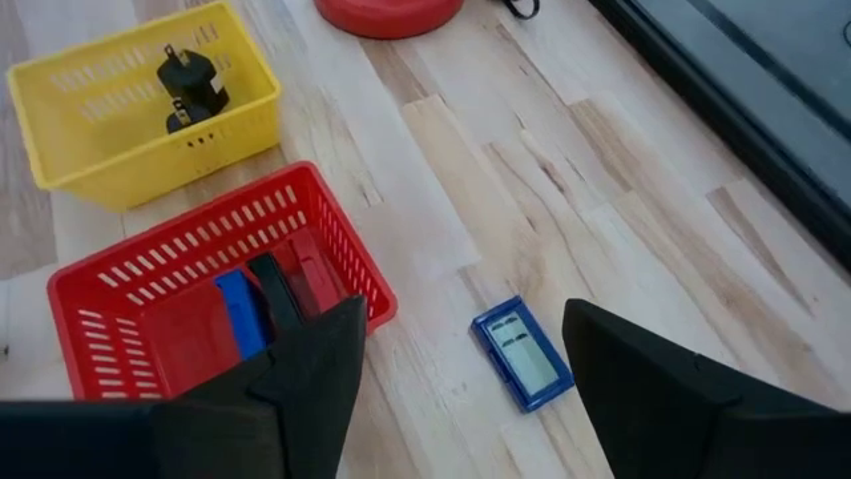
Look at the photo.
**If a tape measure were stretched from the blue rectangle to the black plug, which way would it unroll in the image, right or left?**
left

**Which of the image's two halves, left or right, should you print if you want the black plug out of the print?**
right

